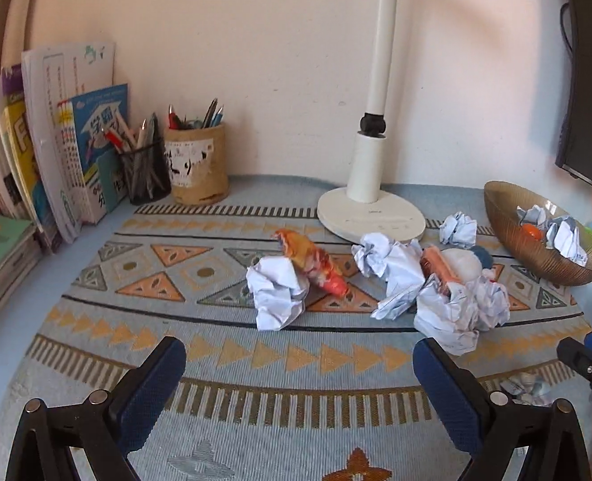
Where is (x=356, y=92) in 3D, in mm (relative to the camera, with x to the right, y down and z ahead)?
(93, -233, 376)

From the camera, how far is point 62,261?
0.275 m

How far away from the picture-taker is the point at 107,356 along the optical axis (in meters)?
0.178

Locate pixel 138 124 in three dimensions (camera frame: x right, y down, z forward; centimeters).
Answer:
(-28.5, -21.6, 40.6)

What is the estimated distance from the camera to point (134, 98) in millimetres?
380

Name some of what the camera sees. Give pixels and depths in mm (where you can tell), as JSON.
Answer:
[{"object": "white desk lamp", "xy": [371, 213], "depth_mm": 365}, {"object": "orange snack packet", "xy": [313, 260], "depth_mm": 225}, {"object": "ribbed bowl", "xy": [545, 257]}]

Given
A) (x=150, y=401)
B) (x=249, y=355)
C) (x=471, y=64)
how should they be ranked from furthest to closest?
(x=471, y=64) > (x=249, y=355) > (x=150, y=401)

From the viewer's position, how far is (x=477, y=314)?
19.9cm

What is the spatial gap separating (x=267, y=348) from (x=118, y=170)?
40.6cm

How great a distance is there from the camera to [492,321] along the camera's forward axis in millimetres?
196

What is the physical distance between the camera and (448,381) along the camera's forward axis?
0.071 metres

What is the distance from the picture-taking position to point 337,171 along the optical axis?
45.3 centimetres

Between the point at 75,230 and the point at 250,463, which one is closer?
the point at 250,463

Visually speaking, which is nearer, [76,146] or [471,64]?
[76,146]

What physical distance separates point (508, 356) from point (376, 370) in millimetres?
145

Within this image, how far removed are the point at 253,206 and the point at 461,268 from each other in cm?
29.2

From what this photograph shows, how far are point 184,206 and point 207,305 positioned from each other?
0.216 metres

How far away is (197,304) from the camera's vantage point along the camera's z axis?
0.785 ft
